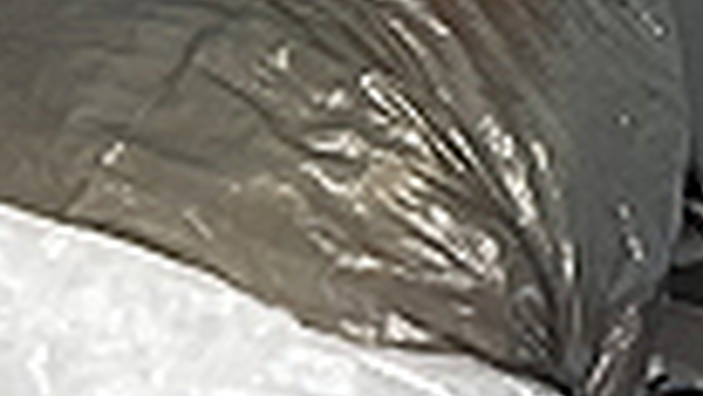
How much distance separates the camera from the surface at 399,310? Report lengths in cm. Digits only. 12.5
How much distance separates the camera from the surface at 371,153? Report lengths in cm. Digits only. 13.1
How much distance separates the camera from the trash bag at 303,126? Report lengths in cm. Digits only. 13.5
